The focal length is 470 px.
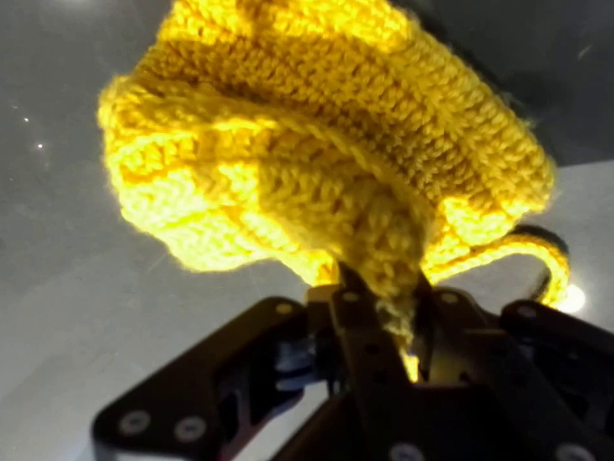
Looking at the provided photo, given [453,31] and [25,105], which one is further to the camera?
[25,105]

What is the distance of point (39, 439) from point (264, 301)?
52.5 centimetres

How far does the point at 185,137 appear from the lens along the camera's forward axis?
0.16 m

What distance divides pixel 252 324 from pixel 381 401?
40 mm

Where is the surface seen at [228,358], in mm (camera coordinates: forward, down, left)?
(99, 27, 17)

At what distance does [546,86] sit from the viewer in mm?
194

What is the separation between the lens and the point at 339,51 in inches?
6.89

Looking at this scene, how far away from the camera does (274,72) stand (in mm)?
179

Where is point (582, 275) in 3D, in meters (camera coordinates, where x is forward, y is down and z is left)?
(0.229, 0.022, -0.131)

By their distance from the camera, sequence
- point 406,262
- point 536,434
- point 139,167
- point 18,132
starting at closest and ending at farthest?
point 536,434 < point 406,262 < point 139,167 < point 18,132

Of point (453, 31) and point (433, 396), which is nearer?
point (433, 396)

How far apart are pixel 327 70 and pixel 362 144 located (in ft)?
0.10

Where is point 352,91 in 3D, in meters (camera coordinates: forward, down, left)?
(0.175, -0.052, -0.017)

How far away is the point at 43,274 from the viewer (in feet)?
1.19

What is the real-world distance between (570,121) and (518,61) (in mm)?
34

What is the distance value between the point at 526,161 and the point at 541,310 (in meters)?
0.08

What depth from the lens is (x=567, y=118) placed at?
198mm

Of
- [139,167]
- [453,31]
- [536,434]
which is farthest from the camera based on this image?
[453,31]

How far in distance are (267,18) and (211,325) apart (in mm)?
219

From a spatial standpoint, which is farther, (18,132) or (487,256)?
(18,132)

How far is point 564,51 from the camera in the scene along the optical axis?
0.19 metres

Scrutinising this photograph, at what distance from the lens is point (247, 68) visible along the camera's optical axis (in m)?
0.18

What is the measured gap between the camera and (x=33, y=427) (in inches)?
19.64
